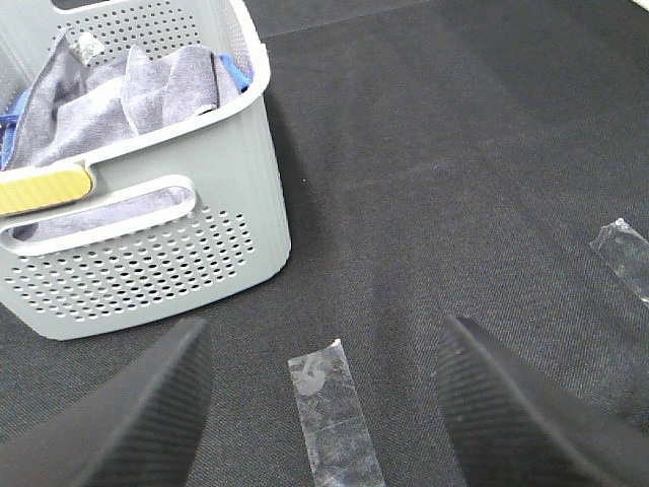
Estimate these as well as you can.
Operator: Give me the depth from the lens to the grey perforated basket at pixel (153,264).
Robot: ~14.7 in
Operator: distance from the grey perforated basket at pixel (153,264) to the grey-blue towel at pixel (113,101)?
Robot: ~7.6 in
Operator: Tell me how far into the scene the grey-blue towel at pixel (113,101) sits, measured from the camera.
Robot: ~18.8 in
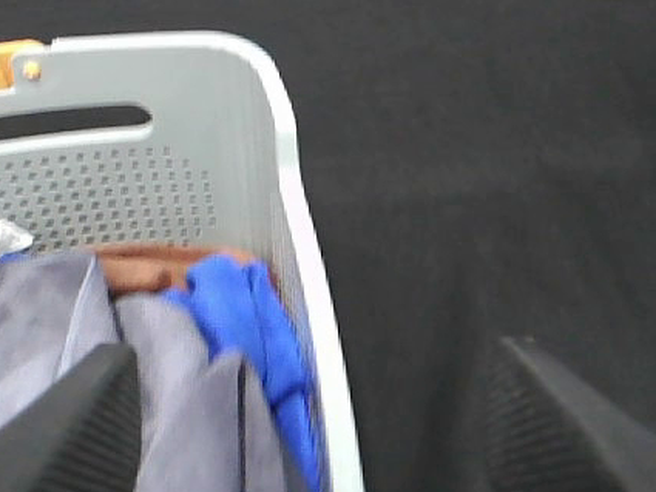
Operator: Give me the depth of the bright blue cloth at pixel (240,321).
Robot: ~15.8 in
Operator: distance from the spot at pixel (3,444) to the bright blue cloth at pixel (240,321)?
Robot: ~12.4 in
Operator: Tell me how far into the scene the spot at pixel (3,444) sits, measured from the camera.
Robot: ~3.4 in
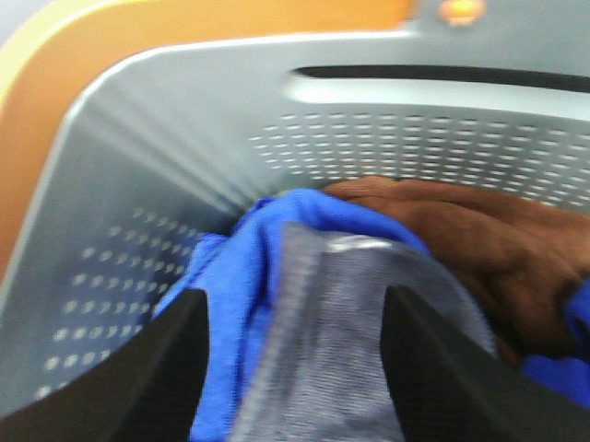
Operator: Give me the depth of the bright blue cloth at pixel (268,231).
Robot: ~8.0 in
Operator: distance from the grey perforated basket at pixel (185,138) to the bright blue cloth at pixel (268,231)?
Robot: ~2.1 in
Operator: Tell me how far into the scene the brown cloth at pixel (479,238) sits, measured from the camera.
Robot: ~8.6 in
